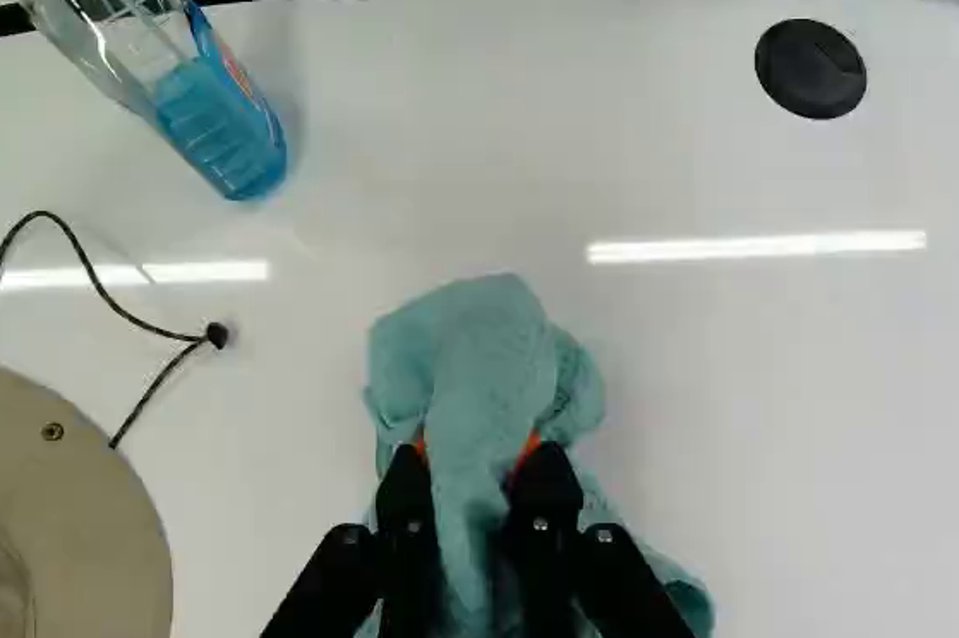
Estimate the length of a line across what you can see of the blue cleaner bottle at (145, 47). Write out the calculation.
Real span ≈ 6.2 cm
Edges: (103, 90), (192, 2)
Apparent span = √((192 − 103)² + (90 − 2)²) = 125 px
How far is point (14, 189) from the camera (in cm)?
30.2
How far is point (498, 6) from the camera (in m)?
0.321
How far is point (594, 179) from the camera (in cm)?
30.2
